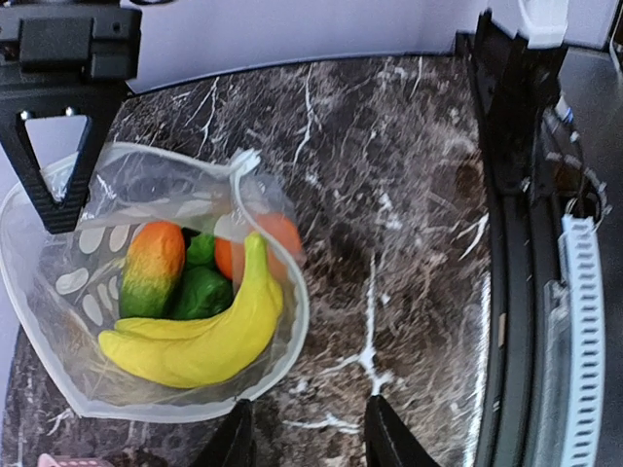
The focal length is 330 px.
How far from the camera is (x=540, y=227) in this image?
11.17 inches

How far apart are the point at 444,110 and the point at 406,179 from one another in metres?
0.118

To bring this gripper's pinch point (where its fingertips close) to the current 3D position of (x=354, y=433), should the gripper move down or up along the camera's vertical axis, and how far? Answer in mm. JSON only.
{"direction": "down", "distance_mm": 123}

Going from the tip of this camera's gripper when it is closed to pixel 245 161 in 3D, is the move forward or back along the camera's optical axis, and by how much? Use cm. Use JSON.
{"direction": "forward", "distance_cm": 9.4}

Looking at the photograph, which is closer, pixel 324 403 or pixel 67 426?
pixel 324 403

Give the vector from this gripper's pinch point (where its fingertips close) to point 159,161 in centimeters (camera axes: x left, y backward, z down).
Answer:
(7.8, -7.0, -9.2)

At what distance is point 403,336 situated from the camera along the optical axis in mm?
285

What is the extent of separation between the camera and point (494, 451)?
216mm

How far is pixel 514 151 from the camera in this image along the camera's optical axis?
317 mm

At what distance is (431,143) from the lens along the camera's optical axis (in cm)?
36.1

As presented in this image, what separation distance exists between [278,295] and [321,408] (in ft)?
0.486

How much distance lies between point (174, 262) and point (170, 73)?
1.789 ft

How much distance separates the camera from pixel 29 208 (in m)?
0.131

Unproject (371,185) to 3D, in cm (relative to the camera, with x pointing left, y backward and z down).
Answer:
(-7.5, -36.0, -5.4)

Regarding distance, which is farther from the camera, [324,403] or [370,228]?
[370,228]

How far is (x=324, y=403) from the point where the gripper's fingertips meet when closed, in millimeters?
212

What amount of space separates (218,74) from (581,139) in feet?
1.936

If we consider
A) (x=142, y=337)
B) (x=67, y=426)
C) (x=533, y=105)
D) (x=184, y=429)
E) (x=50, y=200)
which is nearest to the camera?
(x=50, y=200)

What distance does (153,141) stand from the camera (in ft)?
1.669

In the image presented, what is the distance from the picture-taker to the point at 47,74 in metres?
0.095

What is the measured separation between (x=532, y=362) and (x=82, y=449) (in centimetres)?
53.8

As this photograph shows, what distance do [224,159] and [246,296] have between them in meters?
0.299

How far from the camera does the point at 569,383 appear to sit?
216mm

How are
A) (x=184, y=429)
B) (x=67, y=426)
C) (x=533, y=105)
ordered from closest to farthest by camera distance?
1. (x=533, y=105)
2. (x=184, y=429)
3. (x=67, y=426)

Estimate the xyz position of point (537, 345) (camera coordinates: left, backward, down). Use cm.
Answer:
(-21.4, -24.1, 10.1)

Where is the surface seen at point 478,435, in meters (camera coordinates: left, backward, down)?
(-0.153, -0.227, 0.175)

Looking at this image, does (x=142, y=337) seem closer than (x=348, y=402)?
Yes
